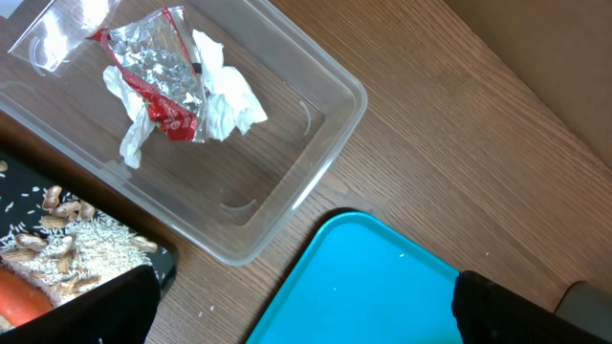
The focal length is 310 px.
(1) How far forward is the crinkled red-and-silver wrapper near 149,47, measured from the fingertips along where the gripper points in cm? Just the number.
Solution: 22.0
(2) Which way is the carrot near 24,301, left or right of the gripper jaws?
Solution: left
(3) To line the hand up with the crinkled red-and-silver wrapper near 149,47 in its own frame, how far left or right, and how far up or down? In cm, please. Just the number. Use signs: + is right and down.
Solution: (-13.8, -5.2)
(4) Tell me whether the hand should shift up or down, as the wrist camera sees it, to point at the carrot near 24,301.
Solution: down
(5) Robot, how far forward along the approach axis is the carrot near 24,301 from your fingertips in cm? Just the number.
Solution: 13.1
